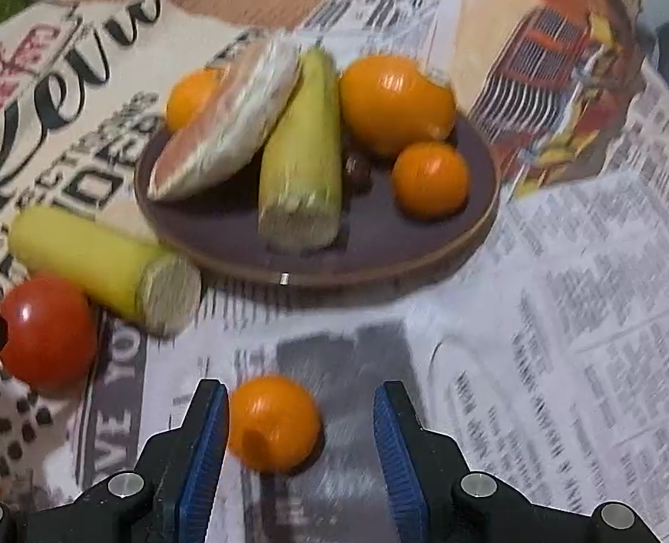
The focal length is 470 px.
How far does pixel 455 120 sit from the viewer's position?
24.6cm

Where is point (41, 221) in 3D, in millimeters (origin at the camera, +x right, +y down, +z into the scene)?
(-146, -26, 205)

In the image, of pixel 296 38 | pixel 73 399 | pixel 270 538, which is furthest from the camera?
pixel 296 38

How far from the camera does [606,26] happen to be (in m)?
0.348

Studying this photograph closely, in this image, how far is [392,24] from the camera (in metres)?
0.361

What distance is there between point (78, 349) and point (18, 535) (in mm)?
126

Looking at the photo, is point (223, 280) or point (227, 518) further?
point (223, 280)

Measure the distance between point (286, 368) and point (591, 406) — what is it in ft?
0.419

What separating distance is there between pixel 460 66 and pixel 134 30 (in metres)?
0.283

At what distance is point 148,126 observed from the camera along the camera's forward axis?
29.6 centimetres

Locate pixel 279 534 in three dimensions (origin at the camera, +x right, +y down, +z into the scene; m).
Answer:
(-0.018, 0.092, 0.147)

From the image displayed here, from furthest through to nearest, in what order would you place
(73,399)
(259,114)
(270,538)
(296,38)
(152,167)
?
1. (296,38)
2. (152,167)
3. (259,114)
4. (73,399)
5. (270,538)

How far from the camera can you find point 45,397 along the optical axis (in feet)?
0.575

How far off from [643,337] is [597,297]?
0.098 feet

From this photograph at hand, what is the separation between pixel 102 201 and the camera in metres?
0.250

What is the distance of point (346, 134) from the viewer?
0.257 metres

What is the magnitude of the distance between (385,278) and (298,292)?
0.039 meters

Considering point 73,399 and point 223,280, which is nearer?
point 73,399

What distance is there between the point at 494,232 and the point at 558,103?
14.9 centimetres

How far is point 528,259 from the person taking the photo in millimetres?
213

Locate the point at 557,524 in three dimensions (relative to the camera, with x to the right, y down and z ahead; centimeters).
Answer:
(4.1, 4.5, 7.0)

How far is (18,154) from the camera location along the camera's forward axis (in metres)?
0.287

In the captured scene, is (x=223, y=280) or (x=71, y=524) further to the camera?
(x=223, y=280)
